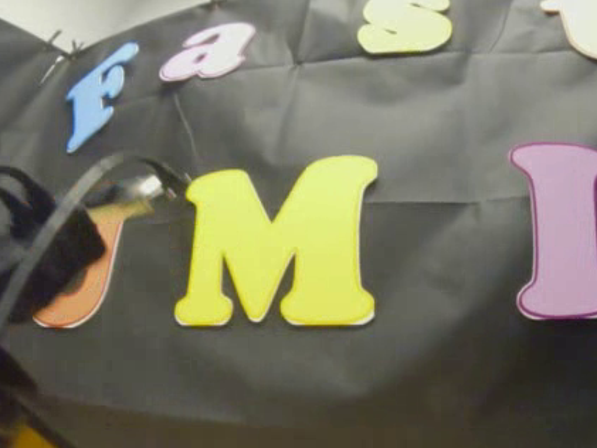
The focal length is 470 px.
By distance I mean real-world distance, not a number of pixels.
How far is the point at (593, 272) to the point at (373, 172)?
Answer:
39 cm
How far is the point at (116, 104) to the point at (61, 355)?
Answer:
72 cm
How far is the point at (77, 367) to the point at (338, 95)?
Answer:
78 cm
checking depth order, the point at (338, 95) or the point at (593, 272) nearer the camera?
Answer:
the point at (593, 272)
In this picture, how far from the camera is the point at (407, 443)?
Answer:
58 cm
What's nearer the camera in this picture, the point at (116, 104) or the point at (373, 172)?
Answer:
the point at (373, 172)
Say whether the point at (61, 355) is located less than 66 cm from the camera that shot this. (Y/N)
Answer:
N
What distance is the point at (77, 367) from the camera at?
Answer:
80 cm
